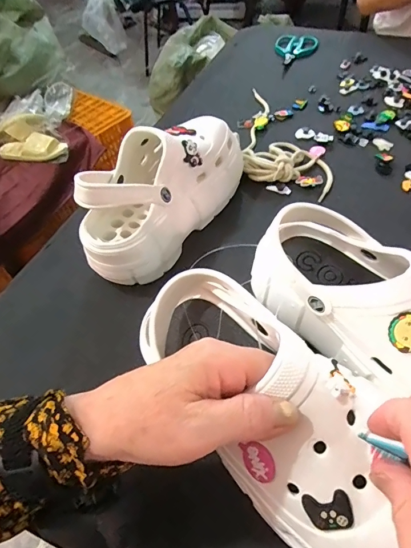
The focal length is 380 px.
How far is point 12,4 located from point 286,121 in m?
1.421

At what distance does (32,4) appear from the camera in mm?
1395

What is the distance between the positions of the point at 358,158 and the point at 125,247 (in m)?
0.367

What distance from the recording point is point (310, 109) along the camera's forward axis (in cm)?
62.7

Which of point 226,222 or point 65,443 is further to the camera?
point 226,222

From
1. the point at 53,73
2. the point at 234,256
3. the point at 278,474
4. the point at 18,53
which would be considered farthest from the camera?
the point at 53,73

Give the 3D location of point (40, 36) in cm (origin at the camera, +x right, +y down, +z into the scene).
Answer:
(-62.9, -90.5, 144.4)

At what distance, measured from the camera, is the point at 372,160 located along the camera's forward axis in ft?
1.754

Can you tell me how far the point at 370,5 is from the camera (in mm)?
860

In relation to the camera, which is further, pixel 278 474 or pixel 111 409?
pixel 278 474

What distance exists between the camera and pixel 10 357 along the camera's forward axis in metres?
0.428

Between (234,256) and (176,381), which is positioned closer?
(176,381)

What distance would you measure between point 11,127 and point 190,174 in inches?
45.96

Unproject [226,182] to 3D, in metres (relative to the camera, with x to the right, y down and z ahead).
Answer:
(0.026, -0.114, 0.473)

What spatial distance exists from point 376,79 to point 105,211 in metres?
0.554

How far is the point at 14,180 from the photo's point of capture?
1.244m

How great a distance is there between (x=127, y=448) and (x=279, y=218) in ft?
0.679

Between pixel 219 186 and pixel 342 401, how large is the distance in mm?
316

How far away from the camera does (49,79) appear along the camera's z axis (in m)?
1.491

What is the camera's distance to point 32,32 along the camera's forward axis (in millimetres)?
1418

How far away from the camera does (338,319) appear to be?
0.298 metres

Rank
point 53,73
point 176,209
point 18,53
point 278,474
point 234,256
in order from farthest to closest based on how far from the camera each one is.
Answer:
point 53,73 → point 18,53 → point 234,256 → point 176,209 → point 278,474

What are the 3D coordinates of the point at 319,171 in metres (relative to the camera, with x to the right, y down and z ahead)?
(0.158, -0.142, 0.526)
